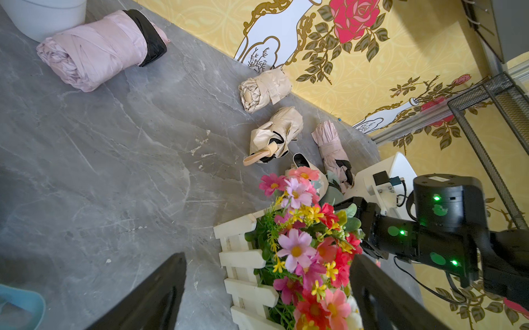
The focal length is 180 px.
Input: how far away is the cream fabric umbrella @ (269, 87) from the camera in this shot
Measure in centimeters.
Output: 41.9
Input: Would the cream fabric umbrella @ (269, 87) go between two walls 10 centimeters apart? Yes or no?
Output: yes
